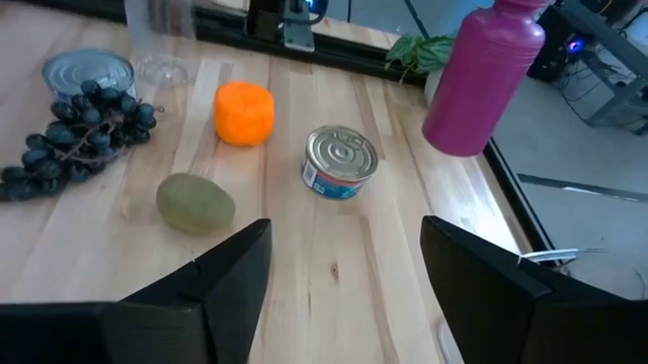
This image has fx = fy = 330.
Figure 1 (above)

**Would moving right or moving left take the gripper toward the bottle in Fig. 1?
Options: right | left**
right

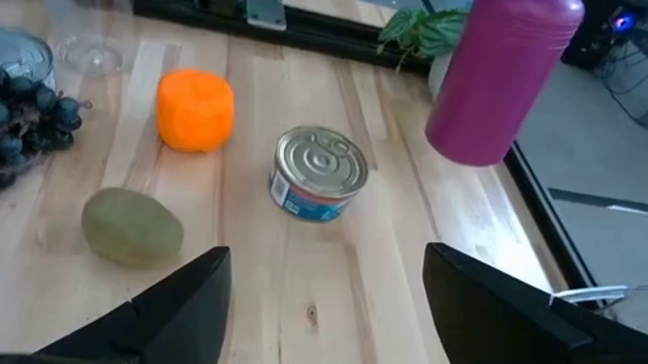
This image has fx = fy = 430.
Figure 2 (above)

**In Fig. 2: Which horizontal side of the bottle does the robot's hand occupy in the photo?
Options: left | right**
left

